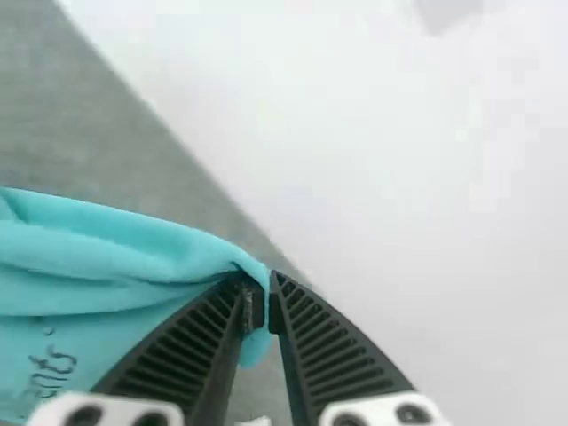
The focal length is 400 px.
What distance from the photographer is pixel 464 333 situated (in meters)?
0.594

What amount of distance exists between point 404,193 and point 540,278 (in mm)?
207

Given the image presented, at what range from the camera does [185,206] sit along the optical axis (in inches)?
20.52

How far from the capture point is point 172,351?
0.091m

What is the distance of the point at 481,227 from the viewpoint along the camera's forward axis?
0.505 m

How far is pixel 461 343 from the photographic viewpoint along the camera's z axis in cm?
60.5

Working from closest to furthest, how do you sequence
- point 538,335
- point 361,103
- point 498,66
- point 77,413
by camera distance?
point 77,413
point 498,66
point 361,103
point 538,335

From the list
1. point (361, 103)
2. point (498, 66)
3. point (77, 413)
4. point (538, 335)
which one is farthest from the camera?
point (538, 335)

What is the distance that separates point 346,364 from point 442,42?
16.22 inches

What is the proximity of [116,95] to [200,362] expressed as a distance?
0.507 m

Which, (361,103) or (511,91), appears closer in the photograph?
(511,91)

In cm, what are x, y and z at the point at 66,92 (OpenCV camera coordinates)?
(-26.2, -14.0, 46.3)

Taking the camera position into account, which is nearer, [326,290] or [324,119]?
[324,119]

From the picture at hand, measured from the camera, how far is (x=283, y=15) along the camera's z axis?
0.449 metres

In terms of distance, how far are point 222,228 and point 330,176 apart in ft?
0.541

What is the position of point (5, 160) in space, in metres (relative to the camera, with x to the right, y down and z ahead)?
(-0.278, -0.052, 0.387)

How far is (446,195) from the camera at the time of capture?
0.498m

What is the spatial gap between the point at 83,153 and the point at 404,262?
0.428 metres

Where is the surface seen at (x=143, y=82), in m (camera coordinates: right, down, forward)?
(-0.200, -0.175, 0.537)

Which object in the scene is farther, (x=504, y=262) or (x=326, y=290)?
(x=326, y=290)

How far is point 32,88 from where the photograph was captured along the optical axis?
43.5 centimetres

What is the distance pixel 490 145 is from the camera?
1.488 ft

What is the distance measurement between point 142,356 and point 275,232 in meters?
0.519
